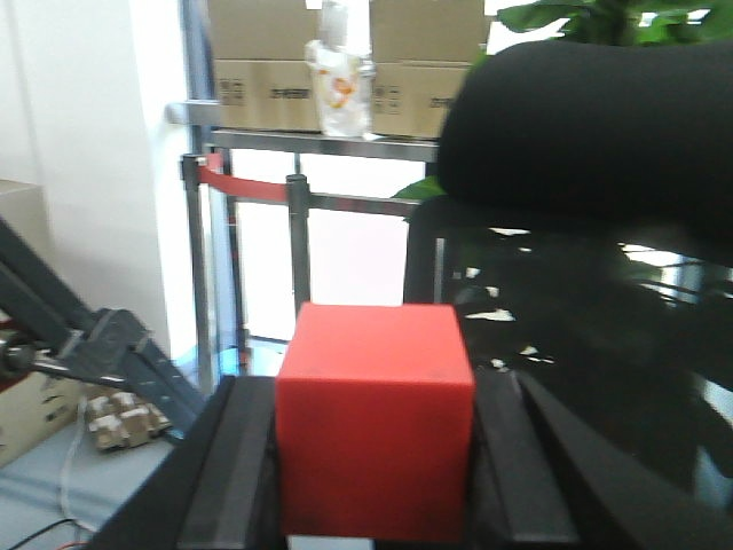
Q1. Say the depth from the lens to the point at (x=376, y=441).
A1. approximately 8.9 cm

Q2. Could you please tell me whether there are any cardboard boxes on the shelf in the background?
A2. Yes, there are cardboard boxes on the shelf.

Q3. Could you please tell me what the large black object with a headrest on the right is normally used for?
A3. Sitting on

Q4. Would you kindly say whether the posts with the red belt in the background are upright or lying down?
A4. The posts are standing upright.

